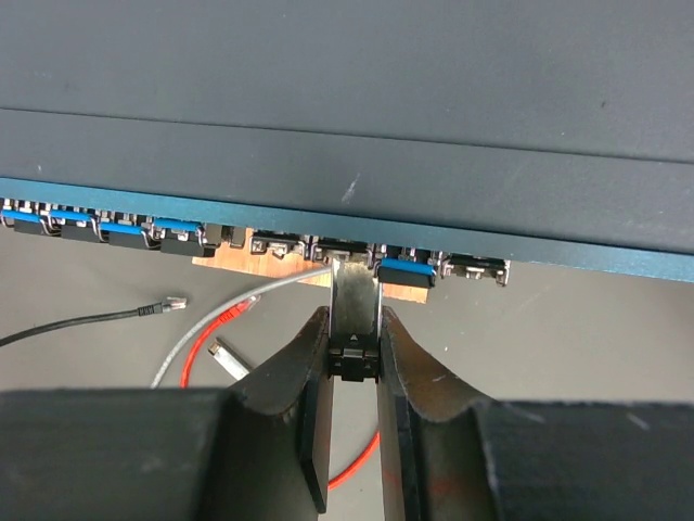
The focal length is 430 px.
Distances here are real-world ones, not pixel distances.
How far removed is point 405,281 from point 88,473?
0.234 feet

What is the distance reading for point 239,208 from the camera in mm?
88

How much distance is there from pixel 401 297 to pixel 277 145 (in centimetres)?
29.6

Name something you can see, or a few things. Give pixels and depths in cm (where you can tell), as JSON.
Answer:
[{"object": "grey cable", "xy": [202, 323]}, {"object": "sfp module", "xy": [227, 356], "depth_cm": 39.9}, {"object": "red plug", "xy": [241, 308], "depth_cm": 39.8}]

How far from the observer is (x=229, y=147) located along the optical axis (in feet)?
0.28

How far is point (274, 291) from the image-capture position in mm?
399

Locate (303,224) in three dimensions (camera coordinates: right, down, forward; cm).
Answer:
(-1.0, -0.8, 8.7)

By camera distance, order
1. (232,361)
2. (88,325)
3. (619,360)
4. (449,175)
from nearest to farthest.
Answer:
(449,175), (619,360), (232,361), (88,325)

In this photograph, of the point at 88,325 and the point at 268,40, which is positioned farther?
the point at 88,325

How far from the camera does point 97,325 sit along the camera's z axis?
0.43m

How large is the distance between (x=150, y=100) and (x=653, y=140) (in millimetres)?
98

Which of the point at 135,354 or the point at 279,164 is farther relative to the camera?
the point at 135,354

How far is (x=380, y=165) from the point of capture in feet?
0.27

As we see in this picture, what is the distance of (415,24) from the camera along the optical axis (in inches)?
3.13

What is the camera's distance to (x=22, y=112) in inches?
3.75

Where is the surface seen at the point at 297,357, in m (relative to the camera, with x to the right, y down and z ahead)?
(-0.013, 0.022, 0.097)

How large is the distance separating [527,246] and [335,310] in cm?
6.0

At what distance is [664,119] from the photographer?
0.240 feet
